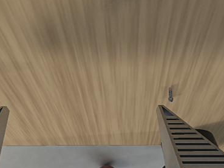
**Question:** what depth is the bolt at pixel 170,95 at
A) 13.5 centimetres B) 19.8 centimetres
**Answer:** B)

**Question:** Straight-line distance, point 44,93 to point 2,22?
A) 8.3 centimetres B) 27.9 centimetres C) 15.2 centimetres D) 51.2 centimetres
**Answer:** A)

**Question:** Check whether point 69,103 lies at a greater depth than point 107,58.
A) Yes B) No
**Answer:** A)

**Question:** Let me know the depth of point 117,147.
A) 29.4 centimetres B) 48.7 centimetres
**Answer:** A)

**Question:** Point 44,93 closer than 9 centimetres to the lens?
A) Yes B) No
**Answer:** B)

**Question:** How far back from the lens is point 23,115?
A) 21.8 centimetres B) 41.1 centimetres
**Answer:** A)

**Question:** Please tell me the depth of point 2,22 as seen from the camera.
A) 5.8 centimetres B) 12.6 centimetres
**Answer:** B)

